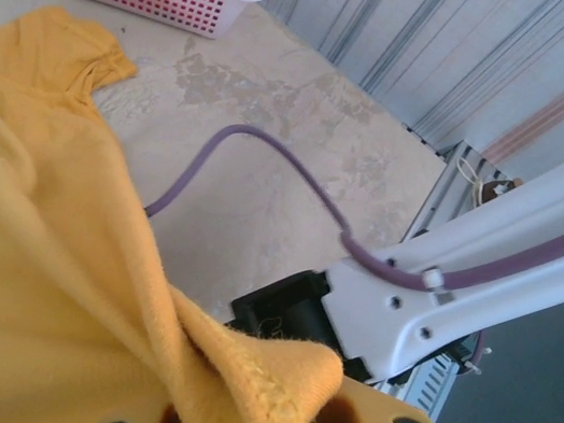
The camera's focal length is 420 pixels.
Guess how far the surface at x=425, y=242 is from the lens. 197 millimeters.
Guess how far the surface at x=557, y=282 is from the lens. 166 millimeters.
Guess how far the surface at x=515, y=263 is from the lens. 169 millimeters.
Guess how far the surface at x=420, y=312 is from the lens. 191 millimeters.
